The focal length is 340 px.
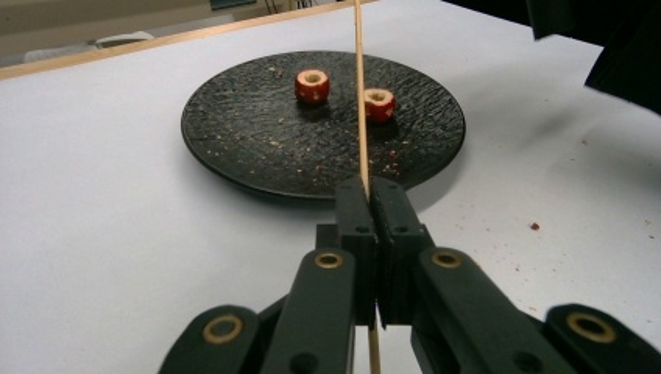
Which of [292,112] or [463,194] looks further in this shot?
[292,112]

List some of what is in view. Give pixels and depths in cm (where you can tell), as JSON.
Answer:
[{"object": "black textured plate", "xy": [250, 133], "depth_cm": 24.7}, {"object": "thin wooden skewer", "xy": [359, 94]}]

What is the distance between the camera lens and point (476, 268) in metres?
0.067

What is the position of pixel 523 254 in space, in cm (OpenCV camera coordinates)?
(10.7, 3.8, 18.8)

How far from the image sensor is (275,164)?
0.720 feet

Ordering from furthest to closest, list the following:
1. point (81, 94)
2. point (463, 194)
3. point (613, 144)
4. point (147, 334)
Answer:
point (81, 94), point (613, 144), point (463, 194), point (147, 334)

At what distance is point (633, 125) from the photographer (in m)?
0.291

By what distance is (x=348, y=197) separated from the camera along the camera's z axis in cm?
9.6

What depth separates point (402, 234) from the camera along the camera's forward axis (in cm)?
7.6

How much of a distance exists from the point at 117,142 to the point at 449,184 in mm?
244

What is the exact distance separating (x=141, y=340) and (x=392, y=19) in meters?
0.497

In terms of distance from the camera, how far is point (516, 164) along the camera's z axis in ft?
0.816

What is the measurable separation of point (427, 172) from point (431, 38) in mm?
309

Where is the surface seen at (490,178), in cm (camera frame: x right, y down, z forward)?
(11.1, -0.6, 23.6)

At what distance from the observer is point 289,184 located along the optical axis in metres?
0.197

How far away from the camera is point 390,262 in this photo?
0.077 m

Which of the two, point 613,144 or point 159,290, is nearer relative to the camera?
point 159,290

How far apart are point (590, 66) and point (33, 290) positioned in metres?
0.527
